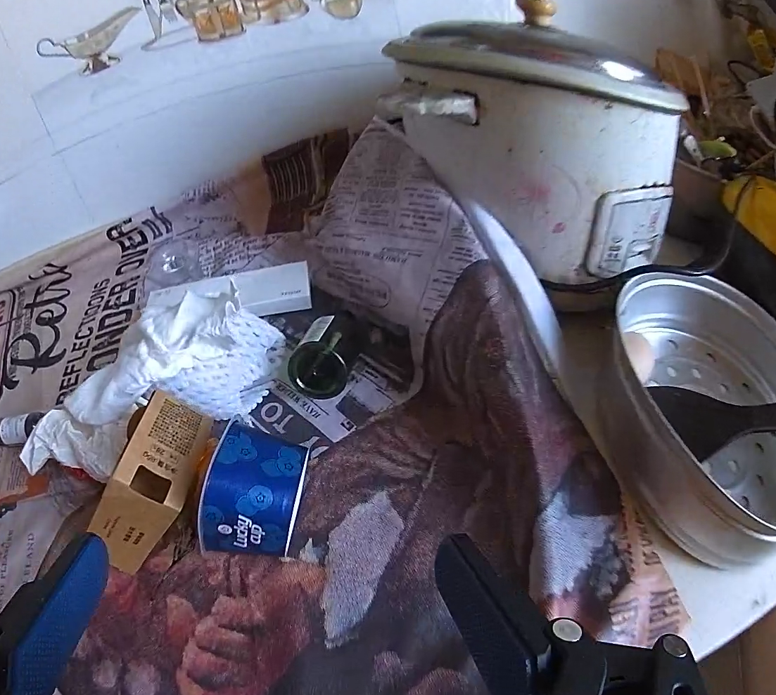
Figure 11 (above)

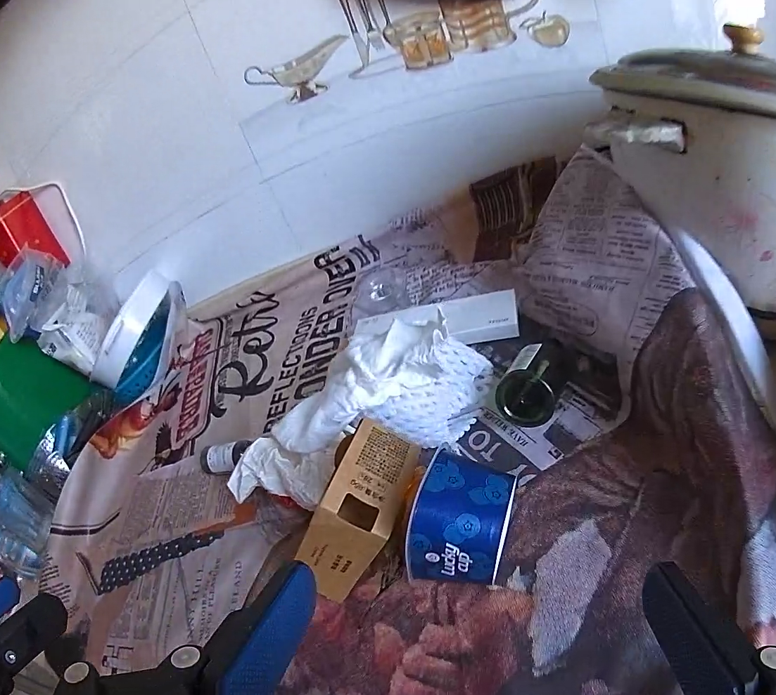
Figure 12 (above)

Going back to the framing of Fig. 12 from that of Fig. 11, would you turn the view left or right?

left

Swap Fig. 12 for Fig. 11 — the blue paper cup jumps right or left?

left

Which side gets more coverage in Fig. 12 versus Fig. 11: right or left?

left

